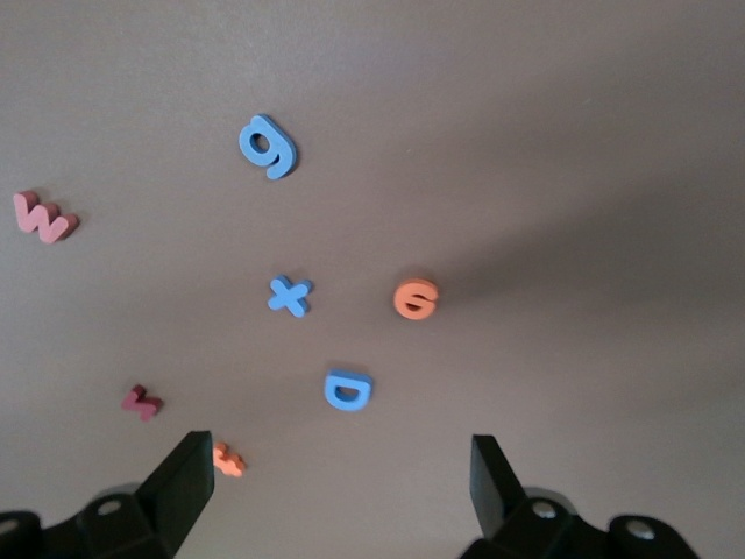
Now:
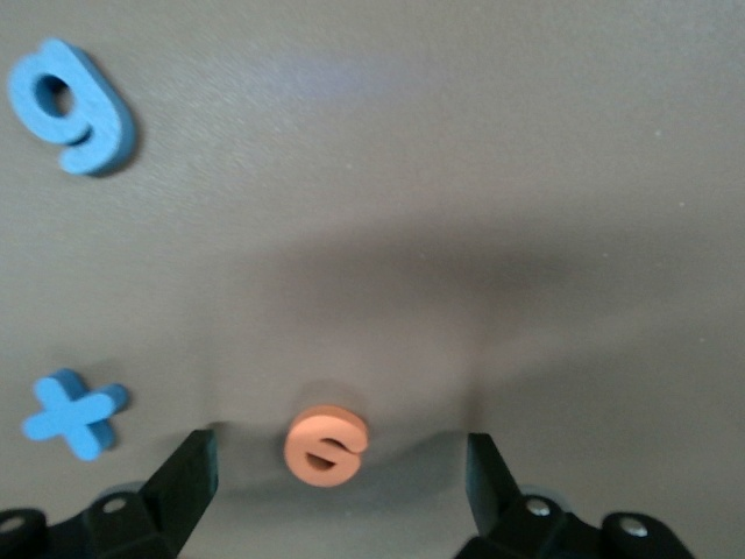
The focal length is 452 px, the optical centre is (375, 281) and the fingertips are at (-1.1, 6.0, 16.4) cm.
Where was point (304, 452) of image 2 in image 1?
[404, 302]
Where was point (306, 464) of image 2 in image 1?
[405, 308]
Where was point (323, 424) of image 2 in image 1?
[412, 287]
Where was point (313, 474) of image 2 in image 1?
[409, 313]
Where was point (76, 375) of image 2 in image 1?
[286, 277]
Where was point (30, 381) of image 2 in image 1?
[268, 281]
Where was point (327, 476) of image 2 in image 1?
[417, 314]
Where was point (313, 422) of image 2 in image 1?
[408, 286]
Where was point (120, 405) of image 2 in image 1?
[309, 289]
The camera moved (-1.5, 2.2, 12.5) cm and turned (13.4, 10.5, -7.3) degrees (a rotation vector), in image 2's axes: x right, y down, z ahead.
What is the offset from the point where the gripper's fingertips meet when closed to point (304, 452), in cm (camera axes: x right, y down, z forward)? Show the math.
In image 1: (404, 302)
Lens distortion: small
With the camera's turn undone = (404, 302) rotated by (-13.4, -10.5, 7.3) degrees = (310, 410)
Parallax in y = 410 - 452 = -42 px
Pixels from centre = 410 - 281 = 129 px
Depth = (focal length × move down - pixels from centre × move ahead) / parallax = (452 × 2.2 - 129 × 12.5) / (-42) = (994.4 - 1612.5) / (-42) = -618.1 / (-42) = 14.7 cm
Right of the camera = (x - centre x) × depth / focal length = (304 - 375) × 14.7 / 452 = -2.3 cm
Down from the camera = (y - centre y) × depth / focal length = (452 - 281) × 14.7 / 452 = 5.6 cm
From the fingertips = (right, down, depth) - fingertips = (-2.3, 5.6, 14.7) - (-1.1, 6.0, 16.4) = (-1.2, -0.4, -1.7) cm
Is that point where the fingertips would close? yes
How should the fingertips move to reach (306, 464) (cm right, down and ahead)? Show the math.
In image 1: (405, 308)
Lens distortion: small
With the camera's turn undone = (405, 308) rotated by (-13.4, -10.5, 7.3) degrees = (310, 416)
Parallax in y = 416 - 464 = -48 px
Pixels from centre = 416 - 281 = 135 px
Depth = (focal length × move down - pixels from centre × move ahead) / parallax = (452 × 2.2 - 135 × 12.5) / (-48) = (994.4 - 1687.5) / (-48) = -693.1 / (-48) = 14.4 cm
Right of the camera = (x - centre x) × depth / focal length = (306 - 375) × 14.4 / 452 = -2.2 cm
Down from the camera = (y - centre y) × depth / focal length = (464 - 281) × 14.4 / 452 = 5.8 cm
From the fingertips = (right, down, depth) - fingertips = (-2.2, 5.8, 14.4) - (-1.1, 6.0, 16.4) = (-1.1, -0.2, -2.0) cm
Is that point where the fingertips would close? yes
